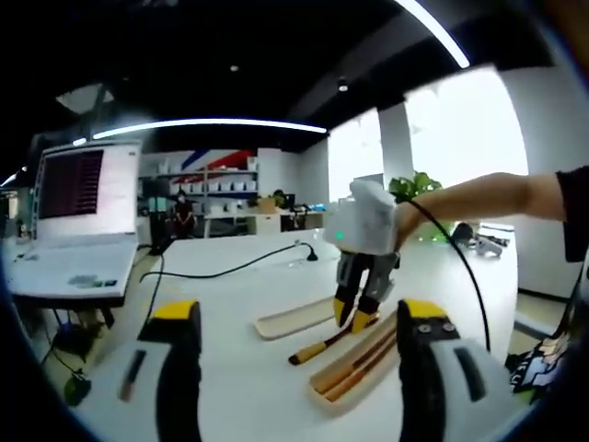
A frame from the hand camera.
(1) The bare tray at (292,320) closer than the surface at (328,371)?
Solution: No
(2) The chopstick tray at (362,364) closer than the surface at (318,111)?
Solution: Yes
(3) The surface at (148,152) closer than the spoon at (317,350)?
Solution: No
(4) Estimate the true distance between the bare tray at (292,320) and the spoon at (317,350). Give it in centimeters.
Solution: 8.3 centimeters
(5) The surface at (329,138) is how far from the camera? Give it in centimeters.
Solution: 408.0 centimeters
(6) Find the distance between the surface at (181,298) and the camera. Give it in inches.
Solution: 12.8 inches
